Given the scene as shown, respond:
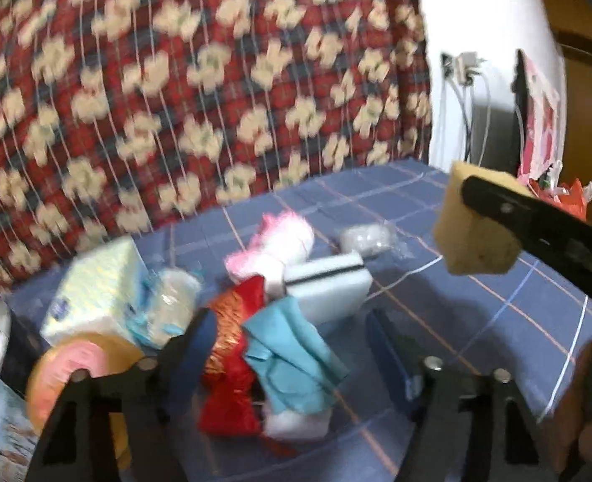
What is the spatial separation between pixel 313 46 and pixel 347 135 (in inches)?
7.49

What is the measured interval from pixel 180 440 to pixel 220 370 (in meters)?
0.061

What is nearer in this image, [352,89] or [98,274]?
[98,274]

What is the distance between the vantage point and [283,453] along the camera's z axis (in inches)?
4.40

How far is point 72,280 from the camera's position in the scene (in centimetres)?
19.1

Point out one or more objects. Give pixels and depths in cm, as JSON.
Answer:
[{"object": "white sponge", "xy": [331, 291], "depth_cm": 16.4}, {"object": "teal cloth", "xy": [293, 358], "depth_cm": 13.1}, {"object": "red pouch", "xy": [231, 362], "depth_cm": 14.5}]

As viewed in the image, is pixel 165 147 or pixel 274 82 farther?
pixel 274 82

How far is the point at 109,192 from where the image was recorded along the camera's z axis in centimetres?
31.6

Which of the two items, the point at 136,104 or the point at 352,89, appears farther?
the point at 352,89

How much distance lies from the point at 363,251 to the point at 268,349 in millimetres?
153

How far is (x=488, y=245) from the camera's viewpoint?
0.126 m

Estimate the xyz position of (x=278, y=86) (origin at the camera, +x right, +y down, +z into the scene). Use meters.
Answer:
(-0.028, -0.259, 0.375)

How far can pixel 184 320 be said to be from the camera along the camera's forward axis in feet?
0.596

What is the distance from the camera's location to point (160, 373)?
6.6cm

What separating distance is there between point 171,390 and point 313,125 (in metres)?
0.457

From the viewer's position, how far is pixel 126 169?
1.036ft

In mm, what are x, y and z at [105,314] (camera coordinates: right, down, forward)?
(-148, 57, 153)

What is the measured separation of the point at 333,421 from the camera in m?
0.130
